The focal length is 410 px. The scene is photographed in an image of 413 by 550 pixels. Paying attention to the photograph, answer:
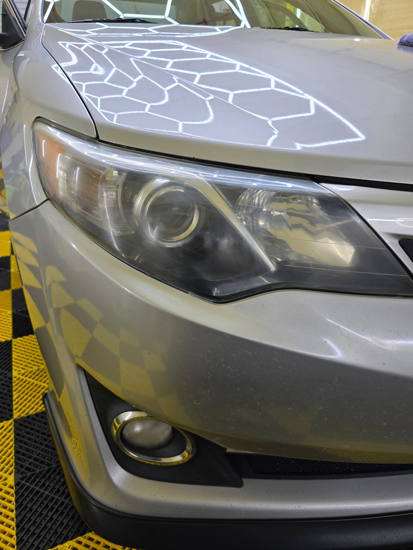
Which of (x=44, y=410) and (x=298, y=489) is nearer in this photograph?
(x=298, y=489)

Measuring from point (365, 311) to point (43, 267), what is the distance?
54 cm

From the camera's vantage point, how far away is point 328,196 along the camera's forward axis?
645mm

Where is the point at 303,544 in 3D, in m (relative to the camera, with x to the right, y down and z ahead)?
(0.16, 0.46, 0.70)

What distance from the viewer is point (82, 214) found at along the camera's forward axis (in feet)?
2.25

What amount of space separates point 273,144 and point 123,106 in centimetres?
28

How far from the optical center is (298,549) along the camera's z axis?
2.30 feet

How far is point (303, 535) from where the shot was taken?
70cm

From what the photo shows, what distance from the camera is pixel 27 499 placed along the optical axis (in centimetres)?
100

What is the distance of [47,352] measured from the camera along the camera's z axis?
802mm

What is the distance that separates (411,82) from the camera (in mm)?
855

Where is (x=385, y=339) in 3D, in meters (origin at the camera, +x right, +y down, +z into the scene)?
(0.25, 0.09, 0.59)

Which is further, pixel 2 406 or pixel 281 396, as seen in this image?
pixel 2 406

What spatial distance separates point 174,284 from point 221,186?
6.7 inches

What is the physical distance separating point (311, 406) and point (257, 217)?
295 mm

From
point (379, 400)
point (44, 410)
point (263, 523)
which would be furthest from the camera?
point (44, 410)

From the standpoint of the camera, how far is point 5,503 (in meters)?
1.00

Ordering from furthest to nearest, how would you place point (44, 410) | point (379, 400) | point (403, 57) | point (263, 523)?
point (44, 410) > point (403, 57) > point (263, 523) > point (379, 400)

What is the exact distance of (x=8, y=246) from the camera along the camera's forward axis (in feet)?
8.75

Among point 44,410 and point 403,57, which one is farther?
point 44,410

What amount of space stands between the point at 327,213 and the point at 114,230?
13.3 inches

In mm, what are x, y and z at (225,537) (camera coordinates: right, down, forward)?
(32, 443, 699)

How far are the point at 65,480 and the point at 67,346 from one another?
0.48 meters
